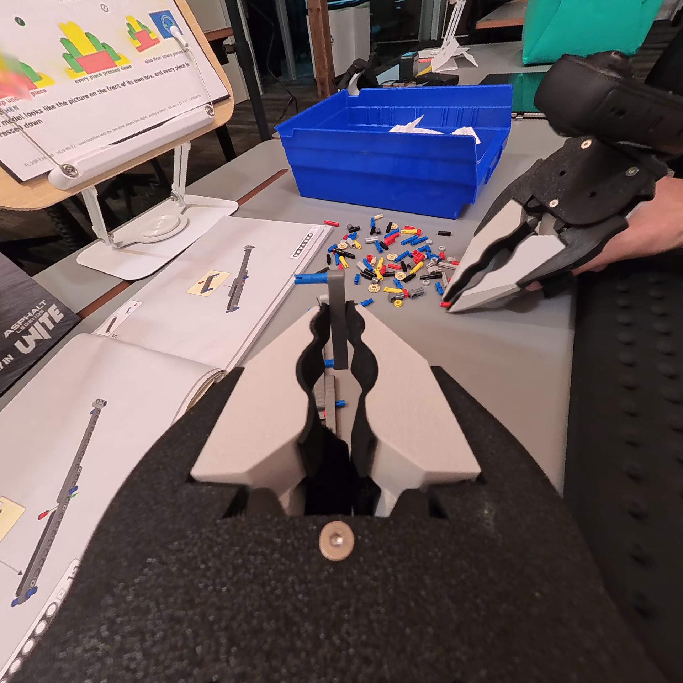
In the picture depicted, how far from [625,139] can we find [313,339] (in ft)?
0.705

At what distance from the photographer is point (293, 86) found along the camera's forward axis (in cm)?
433.0

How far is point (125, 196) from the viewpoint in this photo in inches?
79.52

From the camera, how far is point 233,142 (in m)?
3.022

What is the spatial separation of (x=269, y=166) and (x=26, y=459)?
1.973 ft

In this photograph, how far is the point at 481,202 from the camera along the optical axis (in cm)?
41.6

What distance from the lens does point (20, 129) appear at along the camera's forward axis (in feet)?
0.869

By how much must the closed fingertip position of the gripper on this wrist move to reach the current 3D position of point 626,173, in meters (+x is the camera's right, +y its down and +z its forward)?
(0.188, -0.096, 0.037)

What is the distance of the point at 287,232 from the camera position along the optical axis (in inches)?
16.37

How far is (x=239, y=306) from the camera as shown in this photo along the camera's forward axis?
12.83 inches

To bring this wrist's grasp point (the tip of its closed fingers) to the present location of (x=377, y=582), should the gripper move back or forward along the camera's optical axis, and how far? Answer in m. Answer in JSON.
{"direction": "back", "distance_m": 0.108}

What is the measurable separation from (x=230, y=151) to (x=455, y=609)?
2666mm

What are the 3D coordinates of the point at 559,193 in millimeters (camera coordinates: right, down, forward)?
(165, -112, 217)

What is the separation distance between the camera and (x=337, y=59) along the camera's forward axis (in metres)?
4.028

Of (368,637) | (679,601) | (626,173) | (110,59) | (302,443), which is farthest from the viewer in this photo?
(110,59)

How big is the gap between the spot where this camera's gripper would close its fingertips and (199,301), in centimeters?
25.3

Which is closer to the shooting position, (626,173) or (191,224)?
(626,173)

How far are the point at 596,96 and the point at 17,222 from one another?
123.93 inches

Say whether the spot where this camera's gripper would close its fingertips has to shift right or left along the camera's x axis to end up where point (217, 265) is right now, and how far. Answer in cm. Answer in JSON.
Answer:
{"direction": "left", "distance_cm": 16.6}

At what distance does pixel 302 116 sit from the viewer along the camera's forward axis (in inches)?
17.75

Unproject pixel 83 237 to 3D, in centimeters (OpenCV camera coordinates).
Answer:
(-140.1, -56.3, 155.5)

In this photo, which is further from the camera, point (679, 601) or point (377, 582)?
point (679, 601)

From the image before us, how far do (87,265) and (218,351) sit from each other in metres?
0.311

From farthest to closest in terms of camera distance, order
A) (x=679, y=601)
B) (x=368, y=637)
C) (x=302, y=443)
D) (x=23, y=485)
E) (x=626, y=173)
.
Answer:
1. (x=23, y=485)
2. (x=626, y=173)
3. (x=679, y=601)
4. (x=302, y=443)
5. (x=368, y=637)

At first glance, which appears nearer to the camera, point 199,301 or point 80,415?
point 80,415

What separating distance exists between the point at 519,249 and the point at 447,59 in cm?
123.1

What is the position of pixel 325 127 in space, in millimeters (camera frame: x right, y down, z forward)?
(-28, -375, 503)
